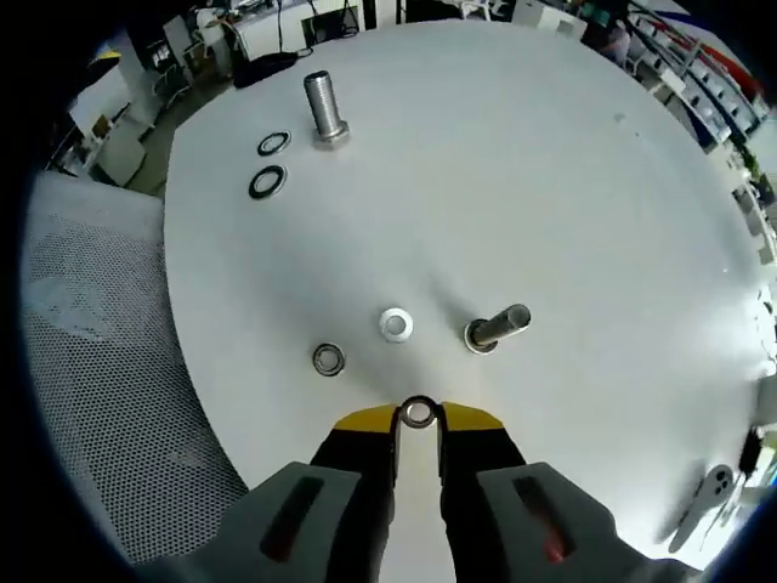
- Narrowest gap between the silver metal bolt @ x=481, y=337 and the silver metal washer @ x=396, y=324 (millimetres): 27
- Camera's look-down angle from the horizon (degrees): 73
